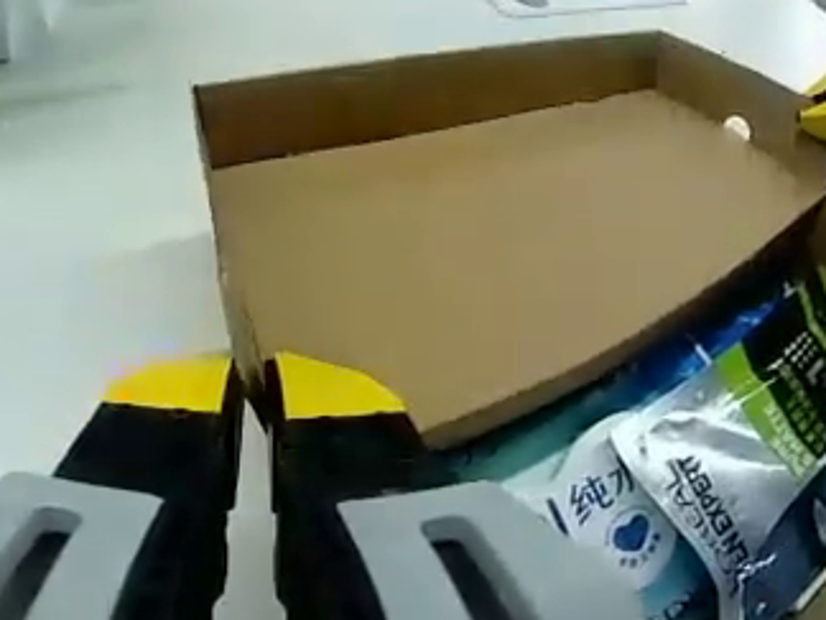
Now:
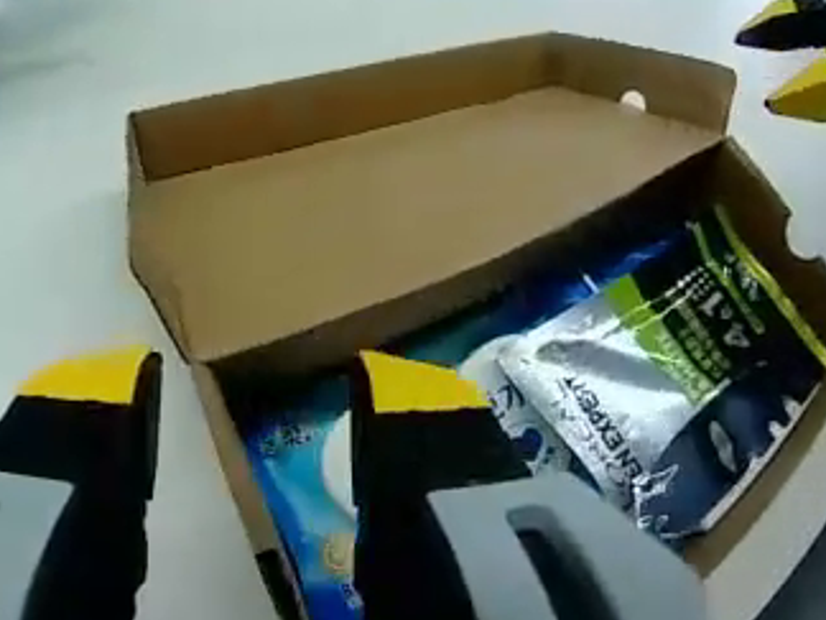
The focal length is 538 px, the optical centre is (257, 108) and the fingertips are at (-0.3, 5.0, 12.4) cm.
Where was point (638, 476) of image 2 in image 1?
[744, 561]
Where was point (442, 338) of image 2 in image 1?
[554, 416]
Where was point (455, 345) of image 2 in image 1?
[566, 424]
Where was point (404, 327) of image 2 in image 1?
[519, 409]
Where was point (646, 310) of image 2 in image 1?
[755, 381]
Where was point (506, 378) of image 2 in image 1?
[618, 462]
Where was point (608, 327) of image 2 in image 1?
[719, 403]
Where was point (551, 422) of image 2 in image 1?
[663, 507]
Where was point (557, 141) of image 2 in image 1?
[662, 164]
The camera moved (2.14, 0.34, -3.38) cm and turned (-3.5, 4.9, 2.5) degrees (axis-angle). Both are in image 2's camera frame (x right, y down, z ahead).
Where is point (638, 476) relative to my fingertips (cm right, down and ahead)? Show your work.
Same point in image 1: (744, 561)
Lens distortion: too large to triangulate
Depth ≈ 12.4 cm
Right of the camera ≈ 14.0 cm
Down from the camera ≈ 13.5 cm
From the fingertips = (right, down, depth) − fingertips = (14.0, 13.5, 12.4) − (-0.3, 5.0, 12.4) = (14.3, 8.5, 0.0) cm
If I closed now, would that point be between the fingertips? no
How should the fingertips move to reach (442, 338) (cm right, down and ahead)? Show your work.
Same point in image 1: (554, 416)
Lens distortion: too large to triangulate
Depth ≈ 19.8 cm
Right of the camera ≈ 7.6 cm
Down from the camera ≈ 9.4 cm
From the fingertips = (right, down, depth) − fingertips = (7.6, 9.4, 19.8) − (-0.3, 5.0, 12.4) = (7.9, 4.4, 7.4) cm
If I closed now, would that point be between the fingertips? no
